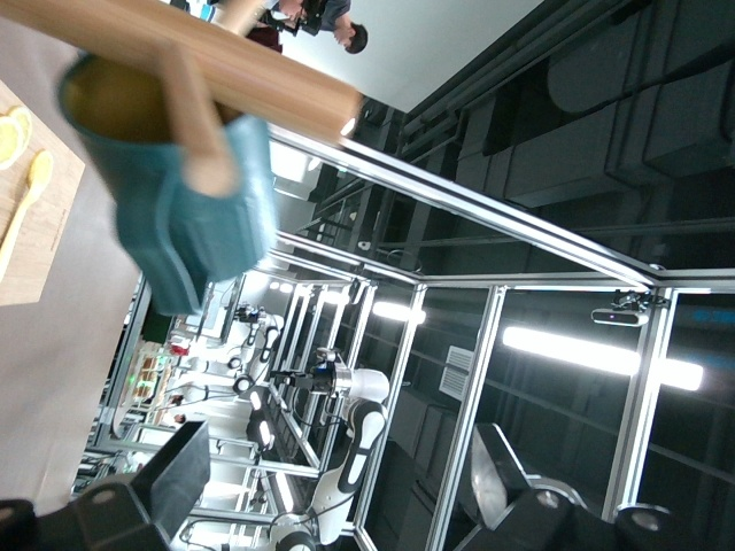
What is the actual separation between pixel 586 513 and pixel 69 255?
973mm

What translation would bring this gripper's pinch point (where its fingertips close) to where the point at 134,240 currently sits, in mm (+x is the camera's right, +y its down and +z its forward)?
(-75, -77, -3)

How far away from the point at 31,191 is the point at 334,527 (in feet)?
3.68

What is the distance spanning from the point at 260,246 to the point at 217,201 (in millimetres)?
49

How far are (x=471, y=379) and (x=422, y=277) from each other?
67.2cm

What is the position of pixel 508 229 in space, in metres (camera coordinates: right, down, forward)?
(0.259, -0.097, 0.840)

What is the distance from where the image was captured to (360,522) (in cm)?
203.0

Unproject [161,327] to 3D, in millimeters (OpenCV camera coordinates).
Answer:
(-1105, 250, 2338)

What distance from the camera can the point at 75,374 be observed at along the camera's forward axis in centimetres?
116.1

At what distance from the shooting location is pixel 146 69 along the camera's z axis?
14.9cm

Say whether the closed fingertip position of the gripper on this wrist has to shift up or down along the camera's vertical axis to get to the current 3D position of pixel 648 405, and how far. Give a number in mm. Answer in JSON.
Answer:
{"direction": "down", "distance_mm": 198}

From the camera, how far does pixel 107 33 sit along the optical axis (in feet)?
0.46

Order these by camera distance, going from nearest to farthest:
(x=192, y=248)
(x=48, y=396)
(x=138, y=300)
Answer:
(x=192, y=248)
(x=48, y=396)
(x=138, y=300)

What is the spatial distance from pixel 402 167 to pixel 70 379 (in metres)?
1.01

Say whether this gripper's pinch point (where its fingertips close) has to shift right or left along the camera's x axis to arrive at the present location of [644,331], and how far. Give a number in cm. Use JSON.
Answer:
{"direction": "right", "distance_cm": 59.6}

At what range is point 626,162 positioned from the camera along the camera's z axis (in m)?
3.20

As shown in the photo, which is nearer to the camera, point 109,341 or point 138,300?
point 109,341

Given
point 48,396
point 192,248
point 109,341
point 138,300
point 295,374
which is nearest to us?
point 192,248

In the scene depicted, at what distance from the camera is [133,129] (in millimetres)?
169

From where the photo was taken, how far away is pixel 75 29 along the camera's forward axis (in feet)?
0.46

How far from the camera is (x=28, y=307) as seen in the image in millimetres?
713

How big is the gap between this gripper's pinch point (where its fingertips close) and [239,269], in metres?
0.12

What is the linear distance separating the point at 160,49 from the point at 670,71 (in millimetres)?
3851

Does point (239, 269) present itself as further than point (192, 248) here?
Yes

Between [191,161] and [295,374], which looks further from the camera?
[295,374]

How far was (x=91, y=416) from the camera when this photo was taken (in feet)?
5.08

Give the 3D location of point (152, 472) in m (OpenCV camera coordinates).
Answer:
(-0.058, 0.051, 0.117)
